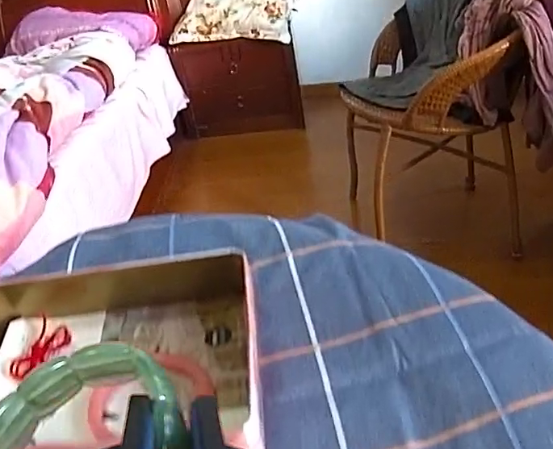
Checking the surface at 296,38 against the surface at 349,309, the one with less depth is the surface at 349,309.
Between the surface at 52,227 and the surface at 60,100, the object deeper in the scene is the surface at 60,100.
Of the surface at 0,71 and the surface at 31,134, the more remote from the camera is the surface at 0,71.
Looking through the camera, the surface at 131,89 is about 158.9 centimeters away.
The surface at 0,71 and the surface at 60,100 sit about 72.9 centimeters from each other.
